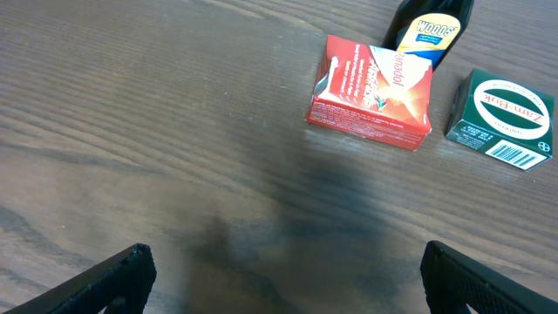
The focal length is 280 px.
The separation between the fingertips and the red box at (370, 96) measures 0.14 m.
The side of the gripper that the dark bottle is on is the right.
The vertical component of the dark bottle's offset from the gripper axis, in the wrist image, is 0.07 m up.
